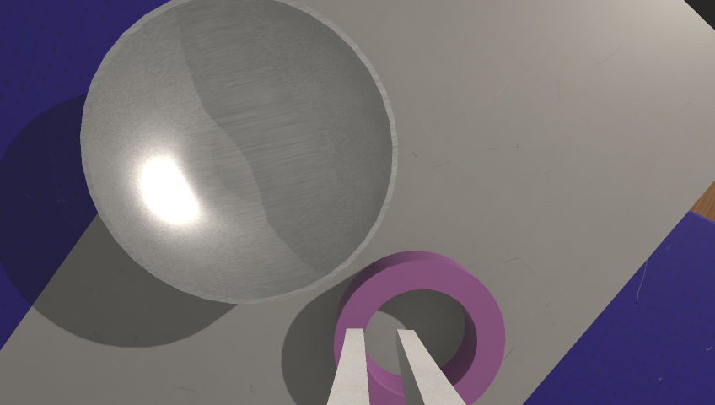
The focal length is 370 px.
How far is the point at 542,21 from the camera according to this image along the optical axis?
245 millimetres

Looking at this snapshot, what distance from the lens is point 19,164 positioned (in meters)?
0.240

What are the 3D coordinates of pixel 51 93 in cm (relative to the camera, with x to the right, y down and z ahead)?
(-19.3, -6.9, 23.5)

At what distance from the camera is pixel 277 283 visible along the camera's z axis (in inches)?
8.53

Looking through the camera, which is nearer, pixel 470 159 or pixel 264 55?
pixel 264 55

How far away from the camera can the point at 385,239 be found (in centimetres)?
25.9

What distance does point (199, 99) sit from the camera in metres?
0.231

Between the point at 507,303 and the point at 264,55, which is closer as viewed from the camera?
the point at 264,55

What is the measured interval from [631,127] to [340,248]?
217 millimetres

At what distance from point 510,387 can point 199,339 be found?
0.230m

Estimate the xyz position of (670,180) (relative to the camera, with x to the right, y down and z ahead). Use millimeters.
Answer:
(222, -15, 264)

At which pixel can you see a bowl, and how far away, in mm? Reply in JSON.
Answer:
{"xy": [239, 148], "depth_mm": 241}

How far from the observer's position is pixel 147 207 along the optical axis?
21.9 cm

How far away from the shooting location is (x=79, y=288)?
9.93 inches

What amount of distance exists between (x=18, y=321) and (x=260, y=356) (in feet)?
0.536

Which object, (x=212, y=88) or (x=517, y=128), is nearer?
(x=212, y=88)

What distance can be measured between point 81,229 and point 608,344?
15.06 inches

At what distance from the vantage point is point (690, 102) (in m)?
0.257
